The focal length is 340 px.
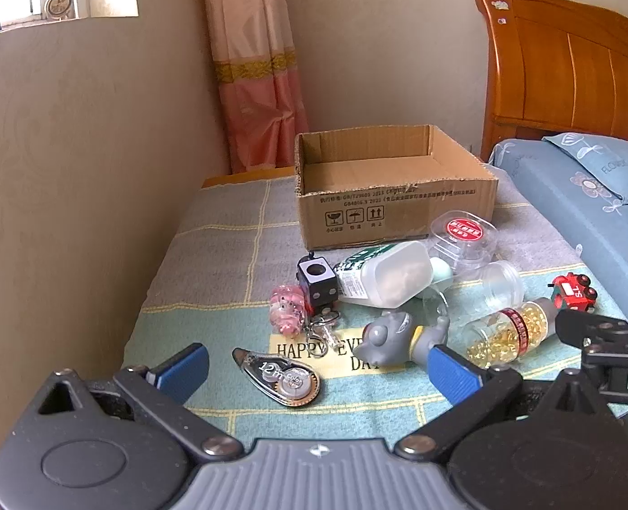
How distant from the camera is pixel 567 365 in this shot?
23.5 centimetres

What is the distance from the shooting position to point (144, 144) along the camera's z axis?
492 mm

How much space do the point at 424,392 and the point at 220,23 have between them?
889mm

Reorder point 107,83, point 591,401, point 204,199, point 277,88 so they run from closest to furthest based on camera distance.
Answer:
1. point 591,401
2. point 107,83
3. point 204,199
4. point 277,88

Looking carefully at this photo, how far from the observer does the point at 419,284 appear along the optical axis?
0.278 meters

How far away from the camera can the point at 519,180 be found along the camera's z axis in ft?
2.896

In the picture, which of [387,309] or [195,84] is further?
[195,84]

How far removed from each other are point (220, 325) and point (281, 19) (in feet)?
2.609

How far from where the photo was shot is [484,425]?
0.067 meters

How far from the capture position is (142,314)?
34.3 cm

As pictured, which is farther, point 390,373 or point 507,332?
point 390,373

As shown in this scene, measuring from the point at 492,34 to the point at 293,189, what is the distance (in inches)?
37.33

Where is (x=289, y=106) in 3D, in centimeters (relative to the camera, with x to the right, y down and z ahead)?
(-7.0, -41.2, 86.7)

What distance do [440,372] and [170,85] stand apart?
0.690 meters

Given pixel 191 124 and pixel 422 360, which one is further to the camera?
pixel 191 124

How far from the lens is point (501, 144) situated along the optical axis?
0.982 metres

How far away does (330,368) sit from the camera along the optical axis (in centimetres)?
27.7

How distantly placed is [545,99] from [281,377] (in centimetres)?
124.7

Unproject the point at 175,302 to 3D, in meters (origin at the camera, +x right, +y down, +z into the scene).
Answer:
(-0.157, 0.052, 0.354)

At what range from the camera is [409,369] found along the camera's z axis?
0.267 meters

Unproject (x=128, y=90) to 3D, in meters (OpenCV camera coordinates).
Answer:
(-0.292, -0.262, 0.426)

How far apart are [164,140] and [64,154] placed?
280 millimetres

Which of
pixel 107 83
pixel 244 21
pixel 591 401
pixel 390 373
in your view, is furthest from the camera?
pixel 244 21
